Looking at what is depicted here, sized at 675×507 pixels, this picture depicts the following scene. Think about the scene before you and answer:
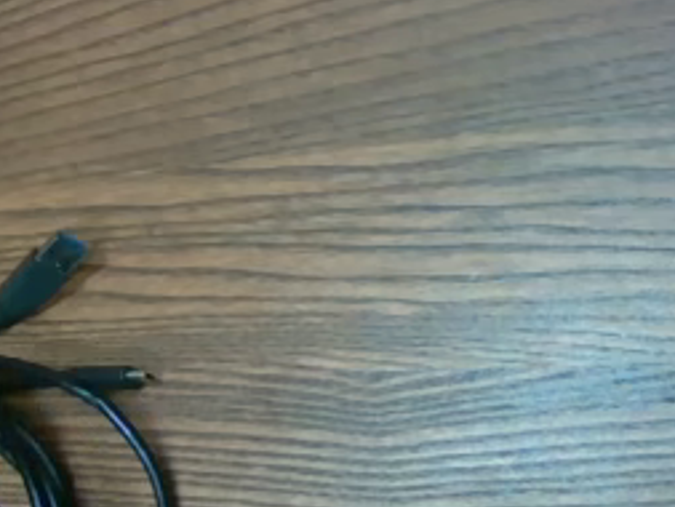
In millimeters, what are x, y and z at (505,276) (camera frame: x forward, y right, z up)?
(258, 50, -7)

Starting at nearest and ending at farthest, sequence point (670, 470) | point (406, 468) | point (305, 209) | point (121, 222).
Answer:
1. point (670, 470)
2. point (406, 468)
3. point (305, 209)
4. point (121, 222)

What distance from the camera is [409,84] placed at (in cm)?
28.3

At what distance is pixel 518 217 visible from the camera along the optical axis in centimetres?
26.1

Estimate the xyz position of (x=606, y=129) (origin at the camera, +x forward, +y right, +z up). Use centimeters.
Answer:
(25.9, 7.9, 3.6)

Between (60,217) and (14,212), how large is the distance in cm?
2.1

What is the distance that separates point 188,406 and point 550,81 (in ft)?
0.505

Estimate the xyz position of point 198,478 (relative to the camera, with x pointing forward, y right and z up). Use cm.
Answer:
(27.6, -4.5, -7.3)

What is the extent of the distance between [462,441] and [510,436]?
0.046 ft

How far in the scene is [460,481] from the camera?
24.8cm

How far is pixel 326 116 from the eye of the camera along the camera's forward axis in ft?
0.953

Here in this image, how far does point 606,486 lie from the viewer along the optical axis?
235mm

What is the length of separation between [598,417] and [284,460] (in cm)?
9.6

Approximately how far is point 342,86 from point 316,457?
4.76 inches

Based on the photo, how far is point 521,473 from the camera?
0.797 ft

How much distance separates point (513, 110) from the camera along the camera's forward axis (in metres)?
0.270

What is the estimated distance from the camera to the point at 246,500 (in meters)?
0.268

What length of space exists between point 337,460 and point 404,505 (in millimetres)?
25

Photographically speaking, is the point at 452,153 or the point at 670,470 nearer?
the point at 670,470

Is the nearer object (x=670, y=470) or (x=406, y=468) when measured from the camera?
(x=670, y=470)

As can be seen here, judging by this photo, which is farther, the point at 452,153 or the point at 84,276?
the point at 84,276

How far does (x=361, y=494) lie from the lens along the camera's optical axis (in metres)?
0.257

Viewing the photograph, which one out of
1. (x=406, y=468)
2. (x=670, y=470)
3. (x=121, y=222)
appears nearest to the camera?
(x=670, y=470)
